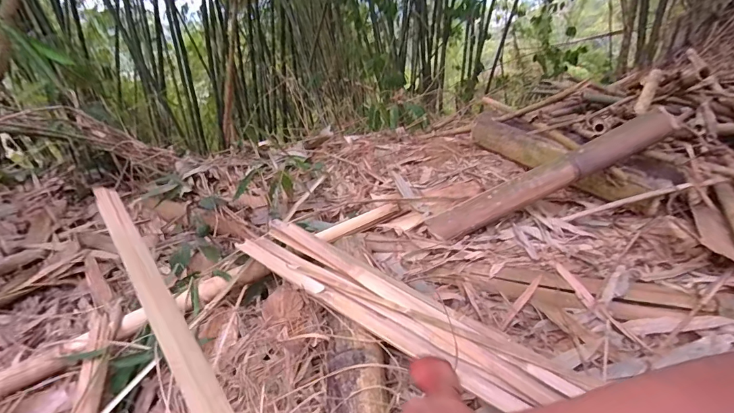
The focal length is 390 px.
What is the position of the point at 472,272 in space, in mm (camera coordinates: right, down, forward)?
(265, 167, 992)

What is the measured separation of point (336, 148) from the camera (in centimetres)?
195.7

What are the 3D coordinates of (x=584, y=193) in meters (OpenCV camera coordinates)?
(0.680, -0.041, 1.234)

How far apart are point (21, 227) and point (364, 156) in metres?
1.18

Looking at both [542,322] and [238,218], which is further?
[238,218]

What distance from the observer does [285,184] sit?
53.70 inches

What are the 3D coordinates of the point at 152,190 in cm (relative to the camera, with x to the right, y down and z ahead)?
(-76.6, -5.7, 140.8)

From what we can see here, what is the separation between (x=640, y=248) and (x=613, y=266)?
10.4cm

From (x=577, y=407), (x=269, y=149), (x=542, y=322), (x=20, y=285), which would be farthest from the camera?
(x=269, y=149)

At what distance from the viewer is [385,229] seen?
1136 mm

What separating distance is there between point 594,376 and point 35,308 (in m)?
1.24

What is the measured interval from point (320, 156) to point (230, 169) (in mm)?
412

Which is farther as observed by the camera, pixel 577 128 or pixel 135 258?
pixel 577 128

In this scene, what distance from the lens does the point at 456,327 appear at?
2.559 ft

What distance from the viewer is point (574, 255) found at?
3.291 ft

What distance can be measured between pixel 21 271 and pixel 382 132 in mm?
1497

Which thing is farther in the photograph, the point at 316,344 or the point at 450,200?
the point at 450,200

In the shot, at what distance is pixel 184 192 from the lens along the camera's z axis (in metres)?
1.43

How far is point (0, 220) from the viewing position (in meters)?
1.22

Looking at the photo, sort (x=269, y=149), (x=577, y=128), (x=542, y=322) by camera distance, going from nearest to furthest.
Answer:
(x=542, y=322) < (x=577, y=128) < (x=269, y=149)

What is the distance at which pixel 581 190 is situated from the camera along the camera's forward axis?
4.068 ft

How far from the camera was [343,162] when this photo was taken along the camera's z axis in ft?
5.39

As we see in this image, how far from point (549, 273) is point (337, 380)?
0.57 meters
